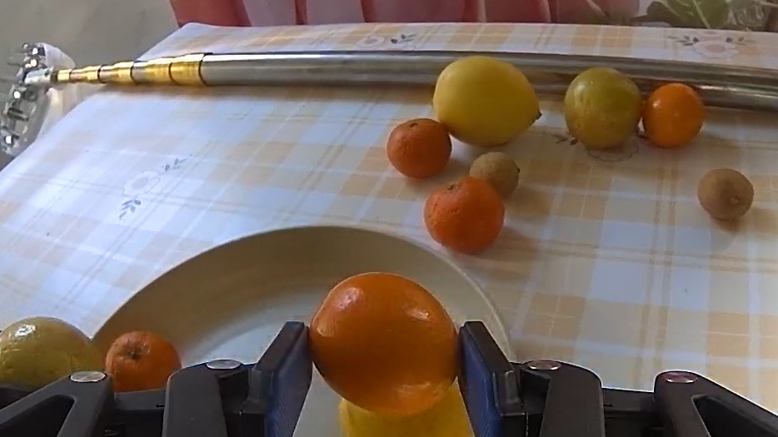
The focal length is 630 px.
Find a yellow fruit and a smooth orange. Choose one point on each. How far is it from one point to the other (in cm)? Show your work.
Yellow fruit: at (485, 100), depth: about 35.9 cm
Smooth orange: at (382, 340), depth: about 13.1 cm
Offset in the image plane: about 10.3 cm
Depth offset = 35.9 - 13.1 = 22.8 cm
Distance = sqrt(offset in the image plane^2 + depth offset^2) = sqrt(10.3^2 + 22.8^2) = 25.0 cm
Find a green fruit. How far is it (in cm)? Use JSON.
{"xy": [36, 351], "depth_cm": 19.2}
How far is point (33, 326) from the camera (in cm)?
19.9
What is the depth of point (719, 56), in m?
0.428
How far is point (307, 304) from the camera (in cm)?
29.8
